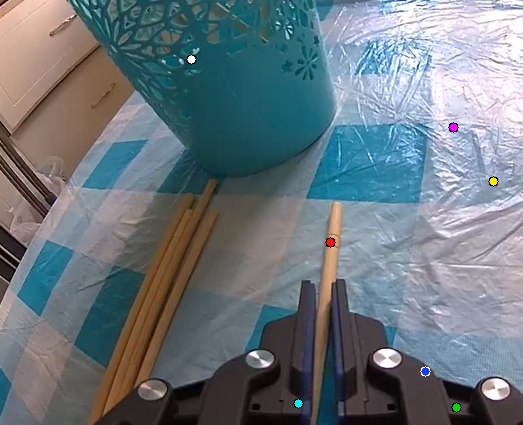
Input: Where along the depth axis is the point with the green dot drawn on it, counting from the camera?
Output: approximately 61 mm
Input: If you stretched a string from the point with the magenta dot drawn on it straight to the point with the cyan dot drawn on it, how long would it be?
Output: approximately 156 mm
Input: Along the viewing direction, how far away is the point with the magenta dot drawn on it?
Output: approximately 158 mm
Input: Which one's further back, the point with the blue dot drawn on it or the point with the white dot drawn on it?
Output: the point with the white dot drawn on it
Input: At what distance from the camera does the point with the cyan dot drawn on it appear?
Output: approximately 69 mm
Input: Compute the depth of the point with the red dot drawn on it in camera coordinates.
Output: approximately 146 mm
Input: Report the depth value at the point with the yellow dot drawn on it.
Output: approximately 129 mm
